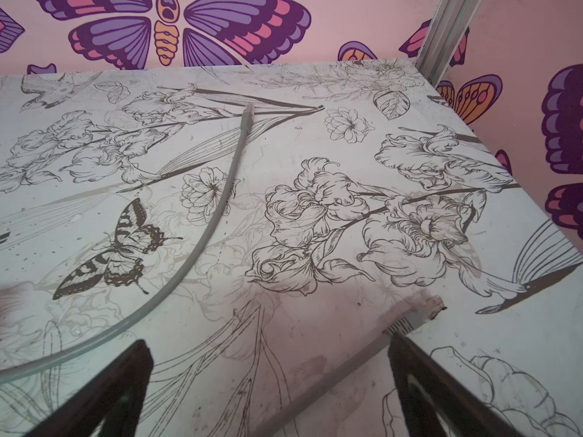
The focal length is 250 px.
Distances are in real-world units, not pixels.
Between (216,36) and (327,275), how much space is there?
1.165ft

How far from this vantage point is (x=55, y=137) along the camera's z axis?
9.98 inches

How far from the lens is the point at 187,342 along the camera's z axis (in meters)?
0.153

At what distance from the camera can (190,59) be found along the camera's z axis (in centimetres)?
35.8

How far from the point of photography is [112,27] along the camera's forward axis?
0.316 meters

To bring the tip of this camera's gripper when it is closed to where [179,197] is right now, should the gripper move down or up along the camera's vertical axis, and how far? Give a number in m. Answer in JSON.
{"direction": "up", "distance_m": 0.066}

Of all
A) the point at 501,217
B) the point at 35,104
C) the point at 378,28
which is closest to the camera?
the point at 501,217

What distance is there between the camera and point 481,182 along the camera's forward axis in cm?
25.2

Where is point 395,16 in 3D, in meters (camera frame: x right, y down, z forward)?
(0.149, -0.274, 0.365)

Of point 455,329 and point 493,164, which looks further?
point 493,164

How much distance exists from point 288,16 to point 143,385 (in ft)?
1.363

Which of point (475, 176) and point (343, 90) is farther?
point (343, 90)

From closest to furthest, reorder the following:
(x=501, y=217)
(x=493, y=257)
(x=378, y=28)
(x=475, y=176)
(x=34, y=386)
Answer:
1. (x=34, y=386)
2. (x=493, y=257)
3. (x=501, y=217)
4. (x=475, y=176)
5. (x=378, y=28)

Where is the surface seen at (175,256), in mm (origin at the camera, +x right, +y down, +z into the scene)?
(-91, 27, 186)

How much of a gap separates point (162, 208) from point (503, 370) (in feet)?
0.862

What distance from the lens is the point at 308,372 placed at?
151 mm

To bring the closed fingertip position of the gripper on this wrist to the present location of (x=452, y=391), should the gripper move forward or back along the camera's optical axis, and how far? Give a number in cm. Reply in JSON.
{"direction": "back", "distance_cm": 2.3}

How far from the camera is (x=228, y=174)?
23.6cm

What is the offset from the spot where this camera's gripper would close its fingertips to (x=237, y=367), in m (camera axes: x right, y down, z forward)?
(-0.024, 0.036, 0.054)

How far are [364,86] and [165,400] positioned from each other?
0.380 m

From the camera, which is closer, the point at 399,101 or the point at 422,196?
the point at 422,196

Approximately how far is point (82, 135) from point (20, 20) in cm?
20.8

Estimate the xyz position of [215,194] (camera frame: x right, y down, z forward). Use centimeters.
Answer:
(-7.1, -2.1, 22.3)

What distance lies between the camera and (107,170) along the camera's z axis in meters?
0.230

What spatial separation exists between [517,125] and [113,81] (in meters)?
0.521

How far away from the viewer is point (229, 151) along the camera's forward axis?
0.842 ft

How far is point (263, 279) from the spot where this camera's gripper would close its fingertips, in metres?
0.087
